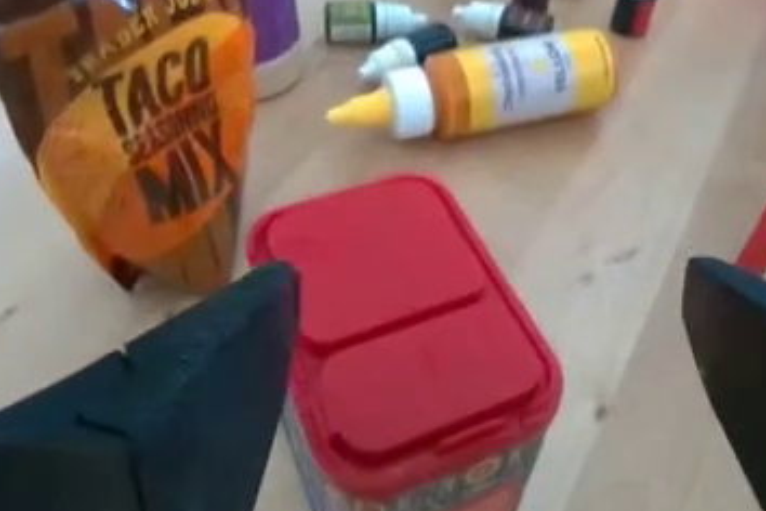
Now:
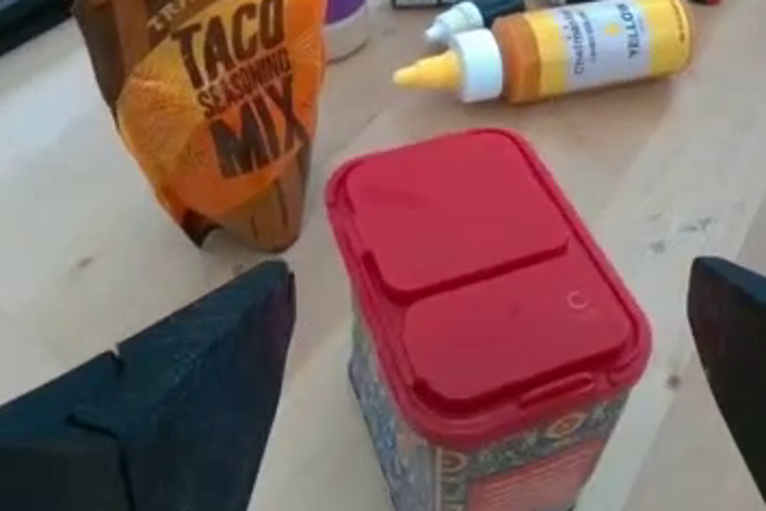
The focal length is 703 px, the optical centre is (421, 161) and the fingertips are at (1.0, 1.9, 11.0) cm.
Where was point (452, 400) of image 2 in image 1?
[369, 452]
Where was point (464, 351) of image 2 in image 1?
[380, 402]
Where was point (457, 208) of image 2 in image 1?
[374, 257]
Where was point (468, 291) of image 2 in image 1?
[385, 340]
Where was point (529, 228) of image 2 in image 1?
[445, 275]
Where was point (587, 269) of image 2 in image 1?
[502, 314]
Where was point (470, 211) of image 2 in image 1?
[386, 259]
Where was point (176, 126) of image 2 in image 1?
[100, 175]
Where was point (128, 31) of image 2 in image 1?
[46, 83]
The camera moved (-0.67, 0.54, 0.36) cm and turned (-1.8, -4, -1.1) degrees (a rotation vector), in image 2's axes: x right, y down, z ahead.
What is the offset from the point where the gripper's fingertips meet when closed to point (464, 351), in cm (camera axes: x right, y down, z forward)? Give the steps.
Match in image 1: (380, 402)
Lens distortion: small
With the camera's turn undone = (380, 402) rotated by (1.8, 4, 1.1) degrees = (425, 377)
Shift in x = 425 - 464 = -39 px
Pixels from centre = 425 - 421 = 4 px
Depth = (focal length * move right - pixels from centre * move ahead) / shift = (703 * (-0.67) - 4 * 0.36) / (-39) = (-471.01 - 1.44) / (-39) = -472.45 / (-39) = 12.1 cm
Right of the camera = (x - centre x) * depth / focal length = (464 - 421) * 12.1 / 703 = 0.7 cm
Down from the camera = (y - centre y) * depth / focal length = (351 - 161) * 12.1 / 703 = 3.3 cm
From the fingertips = (right, down, depth) - fingertips = (0.7, 3.3, 12.1) - (1.0, 1.9, 11.0) = (-0.3, 1.4, 1.1) cm
Would the fingertips close on that exact spot? maybe
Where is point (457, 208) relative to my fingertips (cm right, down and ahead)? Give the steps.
Match in image 1: (374, 257)
Lens distortion: small
With the camera's turn undone = (374, 257) rotated by (1.8, 4, 1.1) degrees = (422, 234)
Shift in x = 422 - 457 = -35 px
Pixels from centre = 422 - 421 = 1 px
Depth = (focal length * move right - pixels from centre * move ahead) / shift = (703 * (-0.67) - 1 * 0.36) / (-35) = (-471.01 - 0.36) / (-35) = -471.37 / (-35) = 13.5 cm
Right of the camera = (x - centre x) * depth / focal length = (457 - 421) * 13.5 / 703 = 0.7 cm
Down from the camera = (y - centre y) * depth / focal length = (208 - 161) * 13.5 / 703 = 0.9 cm
From the fingertips = (right, down, depth) - fingertips = (0.7, 0.9, 13.5) - (1.0, 1.9, 11.0) = (-0.3, -1.0, 2.5) cm
Would the fingertips close on that exact spot? no
